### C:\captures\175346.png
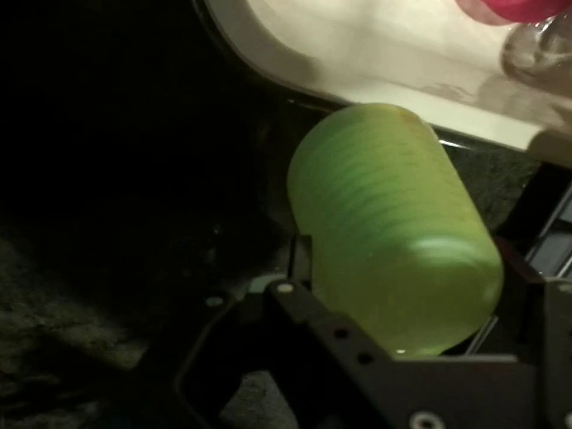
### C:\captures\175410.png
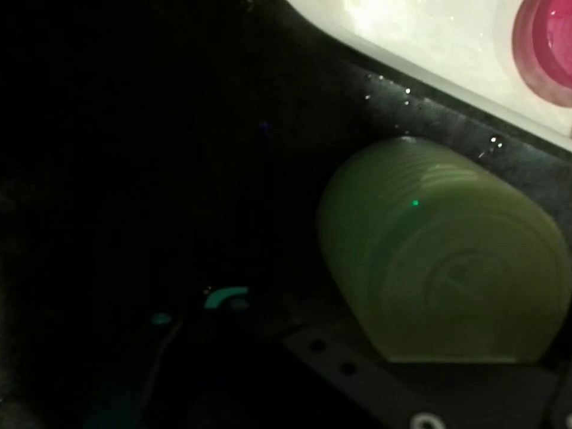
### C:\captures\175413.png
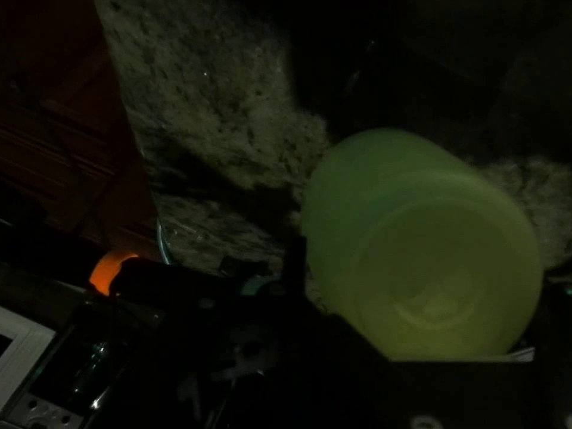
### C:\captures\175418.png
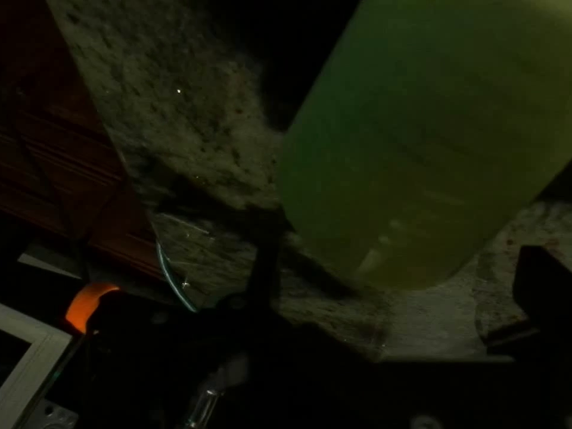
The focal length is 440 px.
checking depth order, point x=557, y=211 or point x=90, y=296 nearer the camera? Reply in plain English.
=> Point x=557, y=211 is nearer.
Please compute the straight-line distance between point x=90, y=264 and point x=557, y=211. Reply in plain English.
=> Straight line: 81.5 cm.
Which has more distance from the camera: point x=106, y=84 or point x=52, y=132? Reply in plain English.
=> I think point x=52, y=132.
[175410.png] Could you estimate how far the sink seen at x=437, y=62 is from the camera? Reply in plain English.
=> The camera is 37.4 cm from the sink seen at x=437, y=62.
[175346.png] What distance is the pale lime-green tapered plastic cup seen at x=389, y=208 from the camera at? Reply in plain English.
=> It's 13.6 cm away.
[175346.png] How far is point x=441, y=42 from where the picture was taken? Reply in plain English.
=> I'd estimate 42.7 cm.
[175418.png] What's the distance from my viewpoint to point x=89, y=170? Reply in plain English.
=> 92.0 cm, roughly.
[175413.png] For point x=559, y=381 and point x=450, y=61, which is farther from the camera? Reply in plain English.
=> Probably point x=450, y=61.
